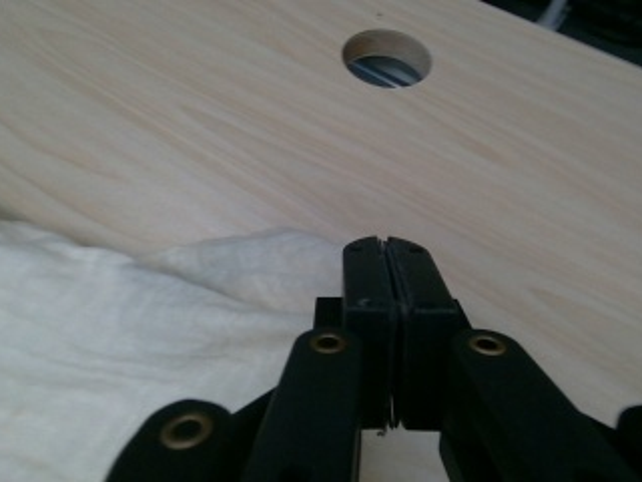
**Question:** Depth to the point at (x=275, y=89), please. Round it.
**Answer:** Around 0.22 m.

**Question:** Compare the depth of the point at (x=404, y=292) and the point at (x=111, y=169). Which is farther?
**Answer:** The point at (x=111, y=169).

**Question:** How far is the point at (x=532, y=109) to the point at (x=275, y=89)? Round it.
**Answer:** Around 0.13 m.

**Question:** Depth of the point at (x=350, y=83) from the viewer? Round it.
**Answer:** Around 0.23 m.

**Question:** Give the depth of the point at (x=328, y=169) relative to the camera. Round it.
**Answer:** Around 0.20 m.

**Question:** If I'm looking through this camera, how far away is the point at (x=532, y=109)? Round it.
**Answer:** Around 0.22 m.

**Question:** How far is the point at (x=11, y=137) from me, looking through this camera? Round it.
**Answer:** Around 0.20 m.

